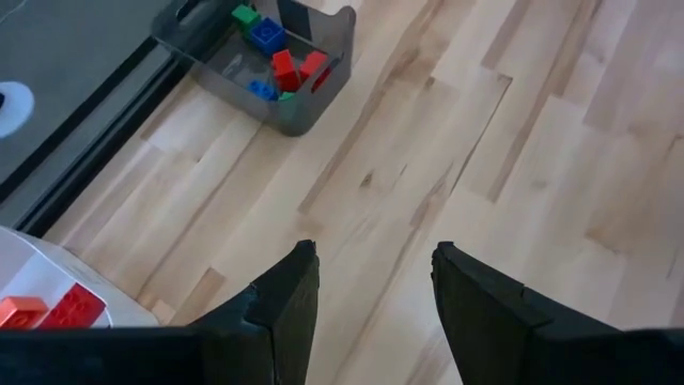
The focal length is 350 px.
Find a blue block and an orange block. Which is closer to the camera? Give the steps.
Blue block: at (267, 33), depth ≈ 42.7 cm
Orange block: at (22, 309), depth ≈ 32.0 cm
Comparison: 32.0 < 42.7
Answer: orange block
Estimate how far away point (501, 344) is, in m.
0.067
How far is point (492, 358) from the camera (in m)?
0.071
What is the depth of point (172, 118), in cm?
42.2
